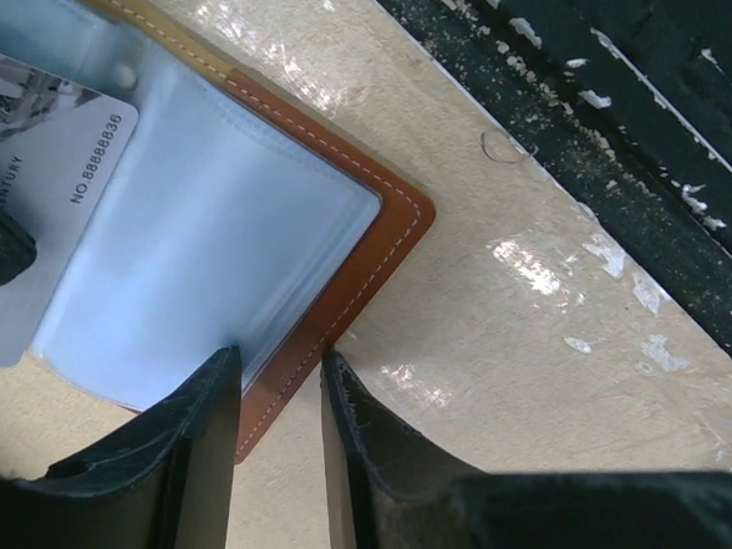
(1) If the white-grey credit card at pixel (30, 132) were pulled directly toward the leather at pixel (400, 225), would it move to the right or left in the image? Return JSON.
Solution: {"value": "right"}
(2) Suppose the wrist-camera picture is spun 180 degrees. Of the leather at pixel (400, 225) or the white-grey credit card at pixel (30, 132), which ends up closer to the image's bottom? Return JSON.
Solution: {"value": "the white-grey credit card"}
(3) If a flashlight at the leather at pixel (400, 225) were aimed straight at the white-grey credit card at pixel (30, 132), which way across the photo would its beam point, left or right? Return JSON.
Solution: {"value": "left"}
